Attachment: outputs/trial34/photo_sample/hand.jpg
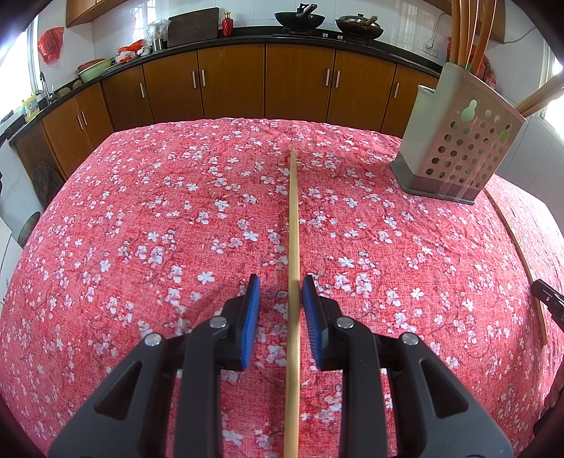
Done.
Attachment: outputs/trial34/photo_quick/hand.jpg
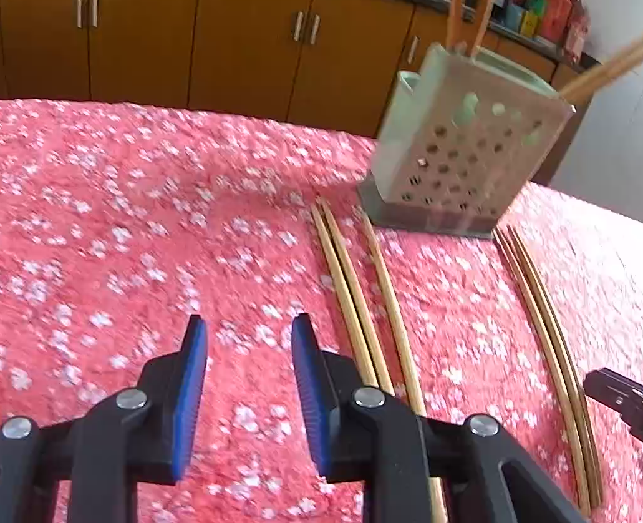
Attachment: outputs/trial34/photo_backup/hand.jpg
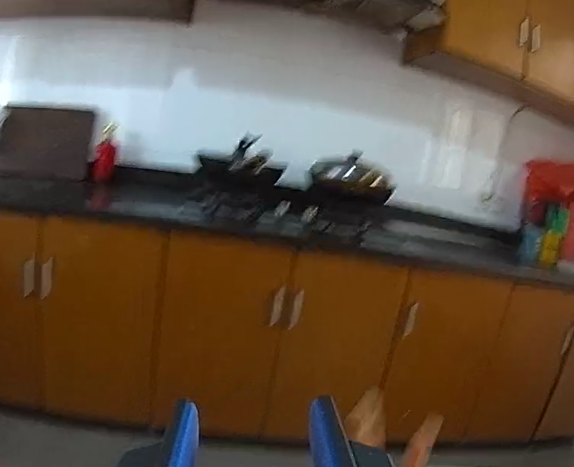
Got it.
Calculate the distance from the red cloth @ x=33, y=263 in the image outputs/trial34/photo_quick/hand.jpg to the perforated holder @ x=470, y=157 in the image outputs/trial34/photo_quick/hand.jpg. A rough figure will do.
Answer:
around 303mm
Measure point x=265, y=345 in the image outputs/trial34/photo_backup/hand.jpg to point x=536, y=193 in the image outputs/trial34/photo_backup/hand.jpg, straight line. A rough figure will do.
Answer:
around 1470mm
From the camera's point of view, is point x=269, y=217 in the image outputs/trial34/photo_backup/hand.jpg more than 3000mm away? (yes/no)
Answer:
no
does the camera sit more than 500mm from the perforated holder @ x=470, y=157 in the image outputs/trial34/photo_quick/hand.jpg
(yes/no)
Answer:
no
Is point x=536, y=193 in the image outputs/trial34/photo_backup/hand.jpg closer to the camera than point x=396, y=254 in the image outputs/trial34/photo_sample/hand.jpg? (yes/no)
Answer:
no
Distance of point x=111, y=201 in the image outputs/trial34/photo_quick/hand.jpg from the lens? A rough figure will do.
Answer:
around 236mm
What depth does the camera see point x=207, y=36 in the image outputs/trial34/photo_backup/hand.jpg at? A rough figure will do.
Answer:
around 1789mm
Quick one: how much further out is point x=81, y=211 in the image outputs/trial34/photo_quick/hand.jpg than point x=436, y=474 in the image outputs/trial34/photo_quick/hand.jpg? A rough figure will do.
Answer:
around 149mm
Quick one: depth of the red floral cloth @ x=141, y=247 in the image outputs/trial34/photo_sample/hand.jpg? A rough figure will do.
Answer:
around 144mm
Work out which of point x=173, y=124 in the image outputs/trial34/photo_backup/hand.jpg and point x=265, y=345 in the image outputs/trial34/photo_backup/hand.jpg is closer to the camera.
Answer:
point x=265, y=345 in the image outputs/trial34/photo_backup/hand.jpg
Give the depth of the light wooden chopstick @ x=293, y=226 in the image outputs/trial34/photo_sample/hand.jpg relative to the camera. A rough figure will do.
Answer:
around 160mm
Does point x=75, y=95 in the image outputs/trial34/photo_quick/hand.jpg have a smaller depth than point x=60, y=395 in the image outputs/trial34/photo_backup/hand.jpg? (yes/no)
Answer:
yes
